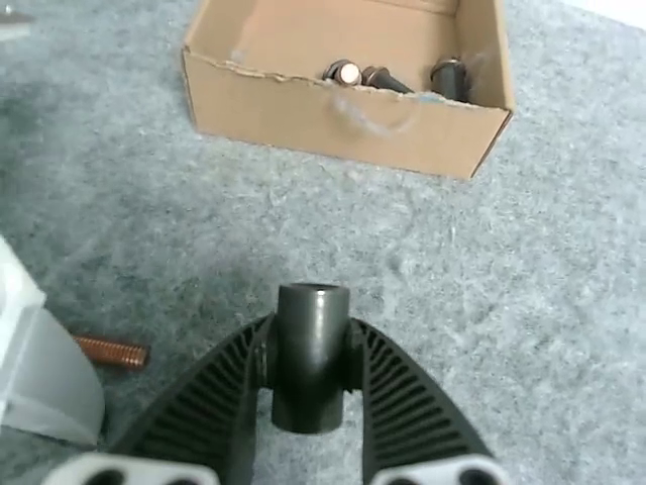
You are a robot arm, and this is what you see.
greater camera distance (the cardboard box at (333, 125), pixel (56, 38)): pixel (56, 38)
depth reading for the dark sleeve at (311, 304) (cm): 11.8
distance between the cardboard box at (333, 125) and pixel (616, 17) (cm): 28.6
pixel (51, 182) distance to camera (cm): 21.2
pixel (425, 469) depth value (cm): 7.5
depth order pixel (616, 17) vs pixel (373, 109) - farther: pixel (616, 17)
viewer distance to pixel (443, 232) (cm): 22.5
